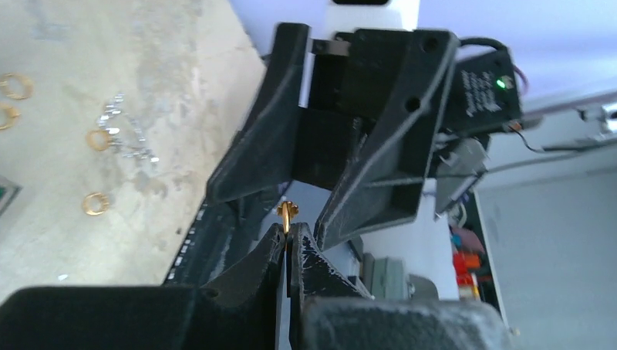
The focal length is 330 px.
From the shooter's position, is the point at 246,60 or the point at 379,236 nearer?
the point at 246,60

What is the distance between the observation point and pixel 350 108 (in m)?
0.20

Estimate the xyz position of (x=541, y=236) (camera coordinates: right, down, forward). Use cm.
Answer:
(182.0, 48.3, 256.2)

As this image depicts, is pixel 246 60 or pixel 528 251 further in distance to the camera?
pixel 528 251

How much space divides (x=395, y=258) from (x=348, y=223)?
2.53 m

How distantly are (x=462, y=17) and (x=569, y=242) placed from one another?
260.0 cm

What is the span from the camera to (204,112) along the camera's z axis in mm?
496

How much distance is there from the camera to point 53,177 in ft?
0.96

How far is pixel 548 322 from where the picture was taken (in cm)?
217.6

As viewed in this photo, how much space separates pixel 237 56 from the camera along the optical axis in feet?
1.98

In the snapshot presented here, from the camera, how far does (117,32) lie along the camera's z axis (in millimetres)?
380

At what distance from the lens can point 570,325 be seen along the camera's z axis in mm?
2121

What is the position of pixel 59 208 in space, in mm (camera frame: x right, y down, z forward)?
(-221, 30, 292)

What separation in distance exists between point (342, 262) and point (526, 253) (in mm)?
2341

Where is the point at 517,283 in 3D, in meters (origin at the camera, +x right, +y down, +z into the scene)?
(1.538, 0.793, 2.407)

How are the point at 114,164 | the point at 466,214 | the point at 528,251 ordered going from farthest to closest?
the point at 466,214 → the point at 528,251 → the point at 114,164

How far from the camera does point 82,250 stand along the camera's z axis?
0.30 metres

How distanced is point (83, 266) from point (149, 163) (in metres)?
0.13

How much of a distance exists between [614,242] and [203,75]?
300.6 cm

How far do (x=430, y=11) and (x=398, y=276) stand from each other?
72.67 inches

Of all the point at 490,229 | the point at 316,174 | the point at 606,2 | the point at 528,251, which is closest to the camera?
the point at 316,174

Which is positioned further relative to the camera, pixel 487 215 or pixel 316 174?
pixel 487 215

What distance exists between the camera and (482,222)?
112.18 inches
